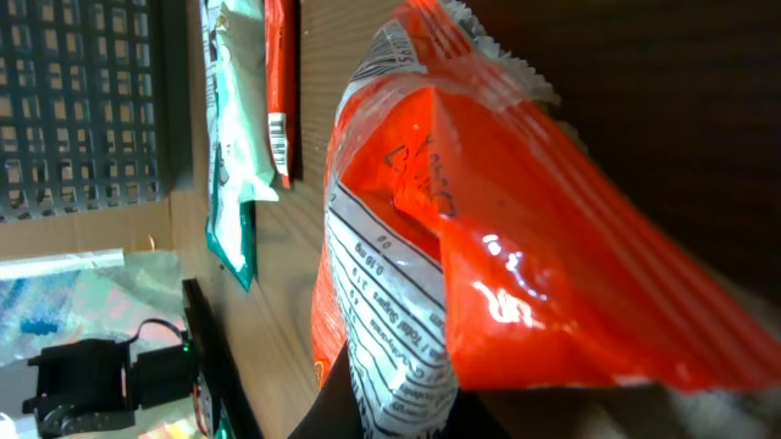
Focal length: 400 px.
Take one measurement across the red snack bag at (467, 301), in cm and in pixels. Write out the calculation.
True size ~ 5.0 cm
Edge pixels: (357, 400), (605, 179)
Size in the image = sqrt((605 - 357)**2 + (400 - 179)**2) = 332 px
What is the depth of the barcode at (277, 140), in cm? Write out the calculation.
True size ~ 3.1 cm
Edge pixels: (275, 114), (281, 172)
Size in the image = sqrt((281 - 275)**2 + (172 - 114)**2) = 58 px
Distance = focal length * true size / size in the image = 400 * 3.1 / 58 = 21.4 cm
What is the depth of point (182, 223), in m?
0.71
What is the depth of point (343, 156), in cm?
7.6
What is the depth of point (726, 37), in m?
0.06
